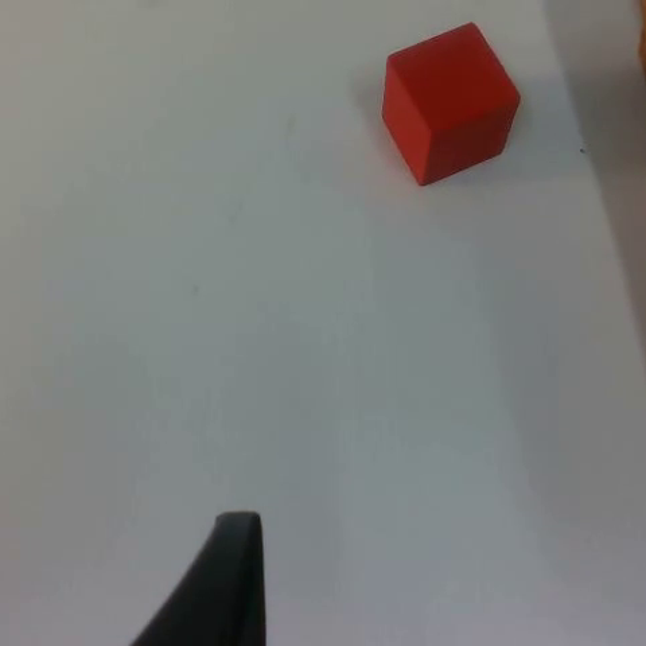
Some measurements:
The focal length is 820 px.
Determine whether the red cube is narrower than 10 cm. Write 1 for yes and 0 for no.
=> 1
